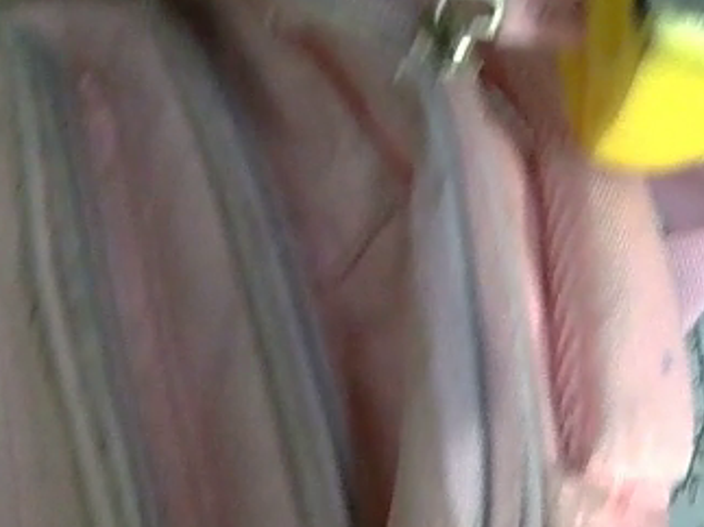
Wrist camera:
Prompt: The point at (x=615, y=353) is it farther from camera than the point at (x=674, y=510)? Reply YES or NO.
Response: NO

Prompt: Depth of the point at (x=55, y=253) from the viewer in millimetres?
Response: About 179 mm.

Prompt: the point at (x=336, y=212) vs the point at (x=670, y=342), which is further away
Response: The point at (x=336, y=212) is further away.

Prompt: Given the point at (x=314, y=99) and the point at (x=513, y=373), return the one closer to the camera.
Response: The nearer one is the point at (x=513, y=373).

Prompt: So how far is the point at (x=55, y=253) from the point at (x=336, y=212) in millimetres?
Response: That's roughly 61 mm.

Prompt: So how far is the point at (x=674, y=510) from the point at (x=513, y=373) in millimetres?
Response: I'd say 128 mm.

